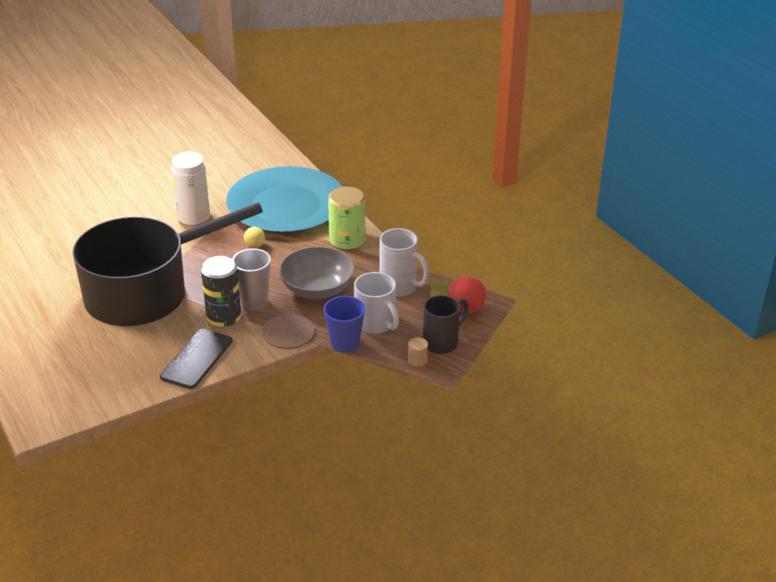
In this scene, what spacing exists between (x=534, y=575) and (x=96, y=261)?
3.928 ft

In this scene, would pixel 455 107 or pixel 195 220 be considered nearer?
pixel 195 220

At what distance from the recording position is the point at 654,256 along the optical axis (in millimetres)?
3628

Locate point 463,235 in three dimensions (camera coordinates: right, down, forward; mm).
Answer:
(238, -176, 3752)

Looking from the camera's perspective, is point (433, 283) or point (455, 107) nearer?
point (433, 283)

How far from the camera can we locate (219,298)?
218.0cm

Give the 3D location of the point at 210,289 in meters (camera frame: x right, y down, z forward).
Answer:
(-0.324, -0.002, 2.173)

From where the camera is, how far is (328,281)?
7.659ft

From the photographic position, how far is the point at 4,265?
2378mm

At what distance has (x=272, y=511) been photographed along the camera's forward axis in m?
2.834

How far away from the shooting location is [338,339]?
2.150 m

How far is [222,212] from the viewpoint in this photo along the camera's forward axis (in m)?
2.533

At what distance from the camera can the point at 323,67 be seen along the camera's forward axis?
466.2cm

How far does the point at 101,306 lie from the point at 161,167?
56.0 cm

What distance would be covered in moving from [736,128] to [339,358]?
1.227 metres

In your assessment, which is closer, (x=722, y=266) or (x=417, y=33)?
(x=722, y=266)

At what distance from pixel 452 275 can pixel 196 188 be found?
4.261 ft
